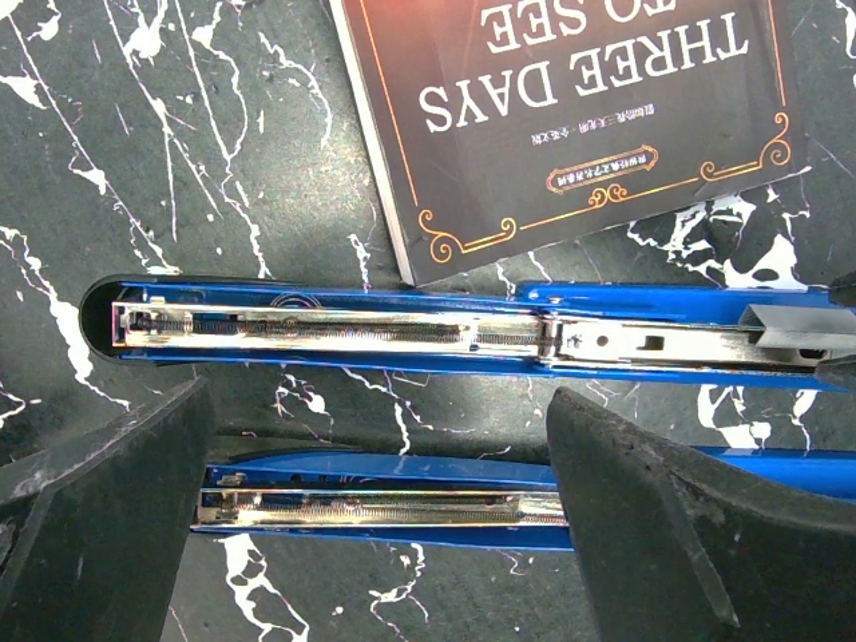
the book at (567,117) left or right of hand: right
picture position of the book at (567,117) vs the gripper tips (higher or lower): higher
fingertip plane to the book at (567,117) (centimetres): 9
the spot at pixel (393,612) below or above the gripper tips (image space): below
